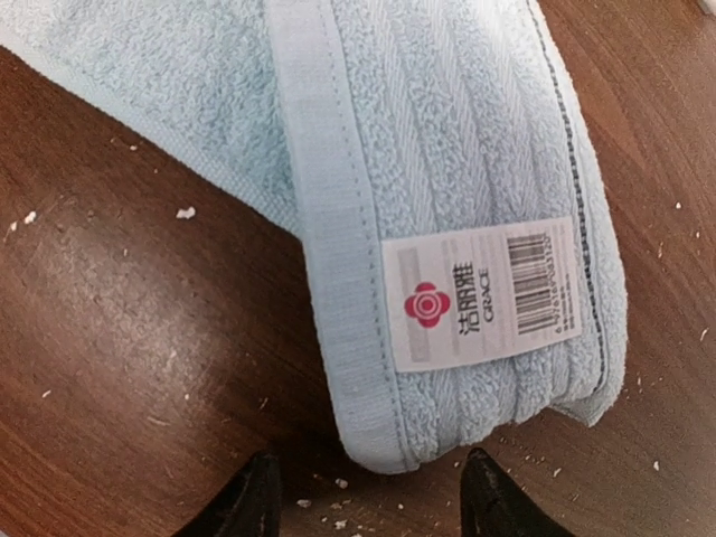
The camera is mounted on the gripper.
Along the approach direction, how far must the gripper still advance to reach the towel near x=374, y=123 (cm)? Answer: 2.1 centimetres
How far are you from the white barcode tag near x=490, y=293? Measure from the fingertips. (Unit: cm) Answer: 5.7 centimetres
Before grasping, in my camera's picture, do I need to go up or down to point straight at the towel near x=374, y=123? Answer: up
